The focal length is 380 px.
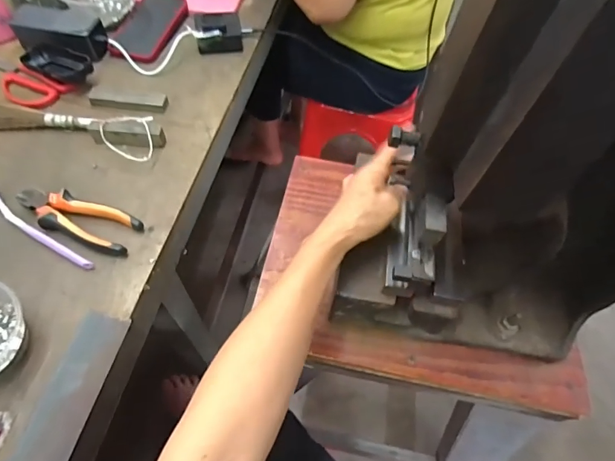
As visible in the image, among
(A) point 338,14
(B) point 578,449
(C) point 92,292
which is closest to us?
(C) point 92,292

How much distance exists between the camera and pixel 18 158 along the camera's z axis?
51.5cm

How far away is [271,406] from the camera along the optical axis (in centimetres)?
28.4

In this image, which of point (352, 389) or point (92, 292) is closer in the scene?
point (92, 292)

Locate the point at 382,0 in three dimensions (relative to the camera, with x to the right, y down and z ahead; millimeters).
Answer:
(143, -439, 733)

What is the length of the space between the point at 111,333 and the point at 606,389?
1.260 m

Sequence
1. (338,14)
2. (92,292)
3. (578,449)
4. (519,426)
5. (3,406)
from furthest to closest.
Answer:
(578,449)
(338,14)
(519,426)
(92,292)
(3,406)

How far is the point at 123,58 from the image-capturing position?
635mm

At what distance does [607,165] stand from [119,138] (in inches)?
22.03

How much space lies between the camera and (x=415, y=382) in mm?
439

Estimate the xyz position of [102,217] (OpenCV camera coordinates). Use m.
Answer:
(-0.248, -0.016, 0.462)

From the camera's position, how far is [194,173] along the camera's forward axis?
0.521 metres

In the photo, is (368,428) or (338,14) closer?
(338,14)

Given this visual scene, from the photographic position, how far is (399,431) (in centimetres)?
99.0

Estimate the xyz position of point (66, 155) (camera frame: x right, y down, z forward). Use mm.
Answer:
(-328, -102, 521)

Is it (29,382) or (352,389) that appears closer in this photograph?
(29,382)

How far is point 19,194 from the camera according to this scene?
460 mm

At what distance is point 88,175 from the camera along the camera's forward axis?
502mm

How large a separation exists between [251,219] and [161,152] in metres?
0.640

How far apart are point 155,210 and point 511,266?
1.372ft

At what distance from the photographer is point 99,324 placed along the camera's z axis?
40.0cm

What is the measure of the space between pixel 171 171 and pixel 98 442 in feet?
1.068

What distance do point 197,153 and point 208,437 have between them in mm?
388
